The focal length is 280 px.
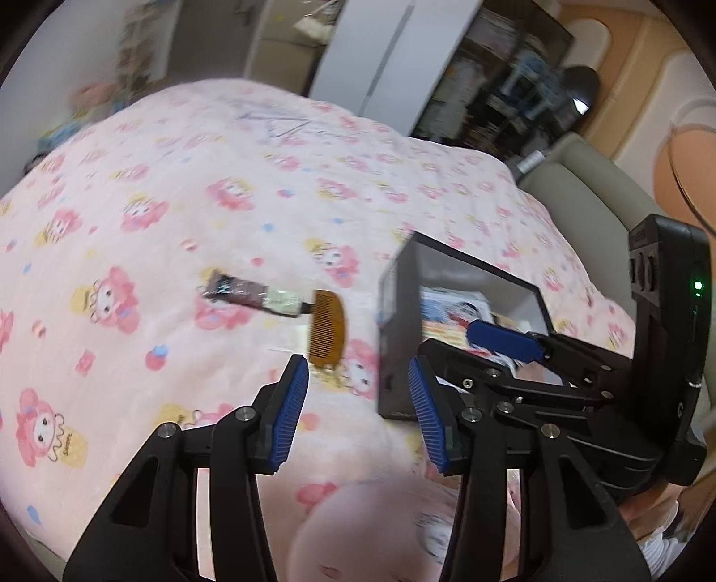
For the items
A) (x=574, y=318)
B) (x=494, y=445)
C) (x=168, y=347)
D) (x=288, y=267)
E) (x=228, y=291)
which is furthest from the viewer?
(x=574, y=318)

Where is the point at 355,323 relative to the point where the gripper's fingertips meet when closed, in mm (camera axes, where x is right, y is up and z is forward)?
(0, -7, 242)

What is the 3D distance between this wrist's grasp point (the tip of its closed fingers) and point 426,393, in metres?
0.047

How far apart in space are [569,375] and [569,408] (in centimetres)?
6.0

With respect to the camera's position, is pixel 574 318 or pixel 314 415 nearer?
pixel 314 415

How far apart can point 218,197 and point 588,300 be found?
95.4 cm

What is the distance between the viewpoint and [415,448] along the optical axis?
286 mm

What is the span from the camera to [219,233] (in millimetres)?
364

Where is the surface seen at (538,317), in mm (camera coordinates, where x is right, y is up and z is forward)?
(336, -45, 425)

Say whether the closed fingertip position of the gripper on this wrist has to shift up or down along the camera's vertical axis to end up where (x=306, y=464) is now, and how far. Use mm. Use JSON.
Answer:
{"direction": "down", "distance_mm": 134}

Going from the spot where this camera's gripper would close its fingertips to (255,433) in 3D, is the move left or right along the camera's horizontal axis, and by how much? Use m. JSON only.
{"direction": "left", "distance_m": 0.029}

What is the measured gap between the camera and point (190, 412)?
0.220 m

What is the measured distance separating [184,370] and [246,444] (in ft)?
0.768

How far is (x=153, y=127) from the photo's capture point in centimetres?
49.0

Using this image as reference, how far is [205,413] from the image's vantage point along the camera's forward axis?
226 mm

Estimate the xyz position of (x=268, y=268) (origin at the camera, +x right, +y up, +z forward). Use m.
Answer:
(-0.120, 0.034, 0.367)

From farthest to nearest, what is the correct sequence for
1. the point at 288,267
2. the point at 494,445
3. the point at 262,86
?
1. the point at 262,86
2. the point at 288,267
3. the point at 494,445

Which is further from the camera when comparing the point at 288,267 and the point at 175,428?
the point at 288,267

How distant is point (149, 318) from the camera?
9.92 inches

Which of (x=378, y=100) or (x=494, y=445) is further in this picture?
(x=378, y=100)

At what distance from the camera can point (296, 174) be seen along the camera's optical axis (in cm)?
54.3

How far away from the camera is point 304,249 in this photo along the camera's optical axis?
41.8 cm

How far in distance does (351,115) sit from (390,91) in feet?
2.741

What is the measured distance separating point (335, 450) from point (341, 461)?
0.045ft

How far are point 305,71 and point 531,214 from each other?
5.401 feet

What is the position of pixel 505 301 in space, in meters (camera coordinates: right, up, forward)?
(0.283, -0.016, 0.467)

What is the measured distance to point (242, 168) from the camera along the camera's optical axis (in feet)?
1.506
